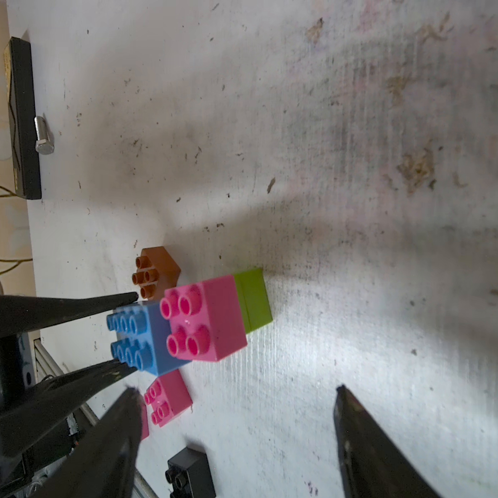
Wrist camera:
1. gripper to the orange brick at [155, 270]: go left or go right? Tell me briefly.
Left.
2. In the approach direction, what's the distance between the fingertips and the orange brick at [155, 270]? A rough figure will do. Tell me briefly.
Looks like 13 cm.
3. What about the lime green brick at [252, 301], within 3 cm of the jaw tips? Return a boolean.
false
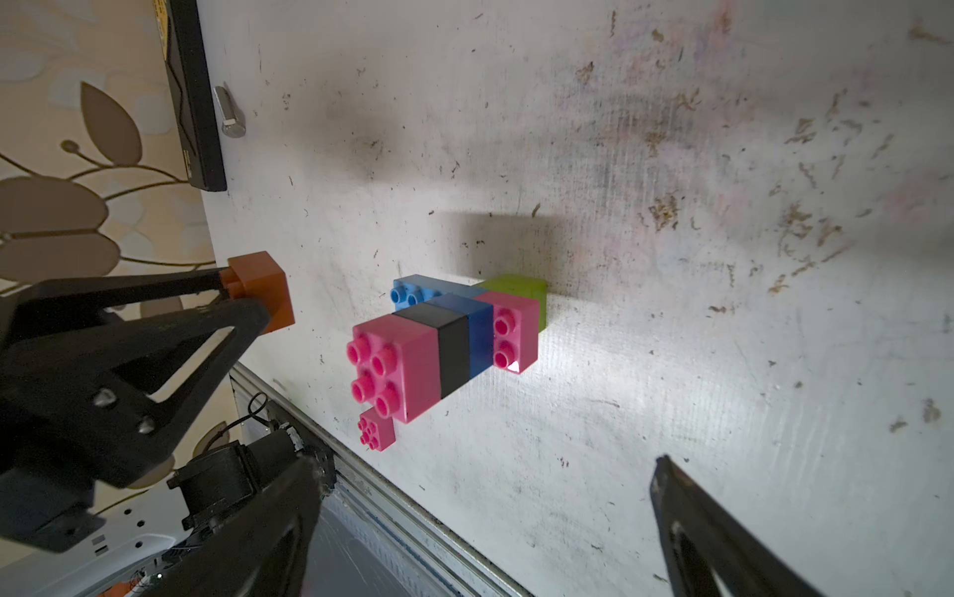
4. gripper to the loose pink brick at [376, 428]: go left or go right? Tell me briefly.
Left.
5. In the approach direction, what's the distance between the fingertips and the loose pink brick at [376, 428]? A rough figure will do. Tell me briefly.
Looks like 18 cm.
